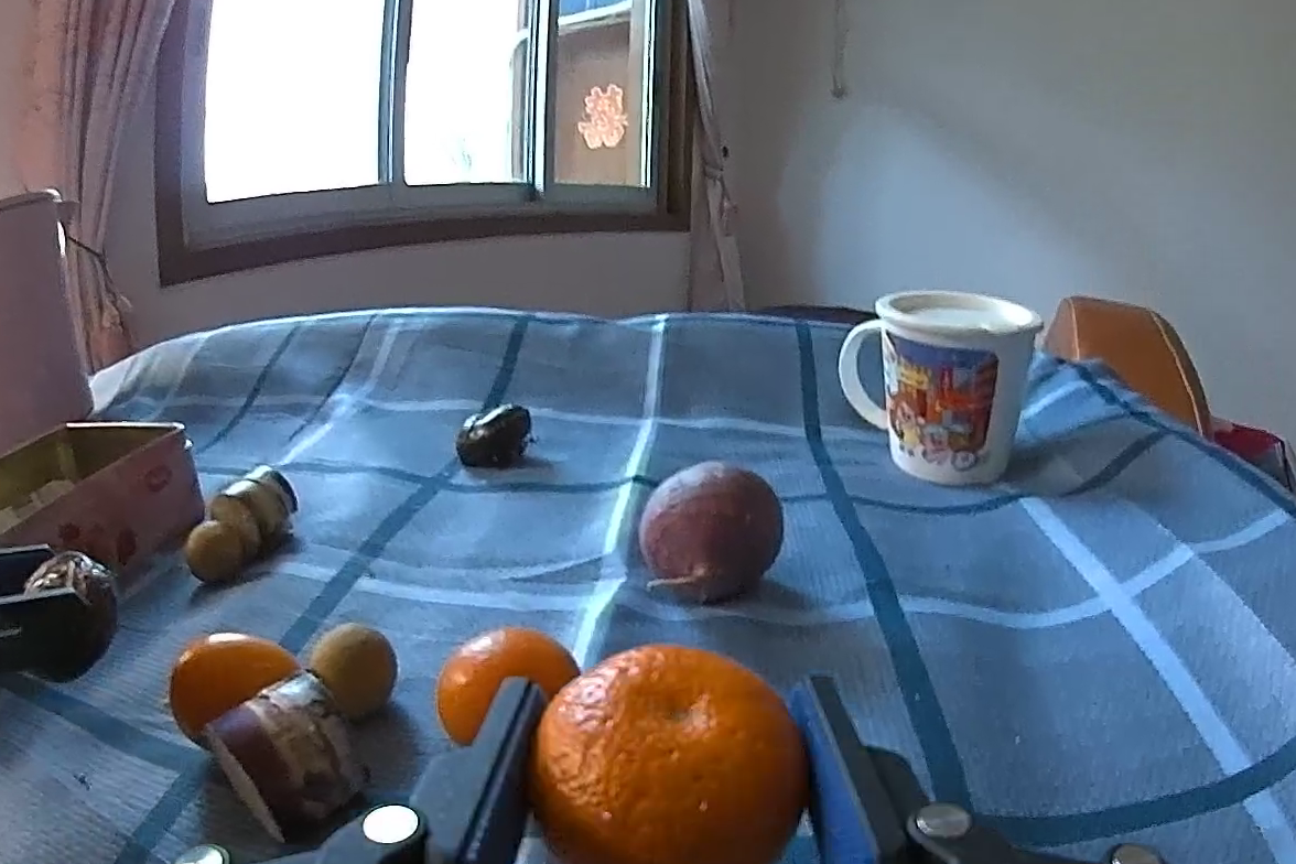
Input: To end up at the white cartoon-printed mug, should the bright orange mandarin be nudged left or right?
Output: right
Input: Getting the purple passion fruit seen at (709,529) to the white cartoon-printed mug means moving it which way on screen, right or left?
Output: right
Input: From what you can see on screen, is the purple passion fruit seen at (709,529) up or down from the bright orange mandarin?
Output: up
Input: The purple passion fruit seen at (709,529) is fixed. To meet it, should the bright orange mandarin go farther from the camera or closer to the camera? Reply with one of those two words.
Output: farther
Input: On the screen, to get to the white cartoon-printed mug, which vertical direction does the purple passion fruit seen at (709,529) need to take?
Output: up
Input: When the purple passion fruit seen at (709,529) is the comparison point, does the white cartoon-printed mug sit farther from the camera or closer to it?
Output: farther
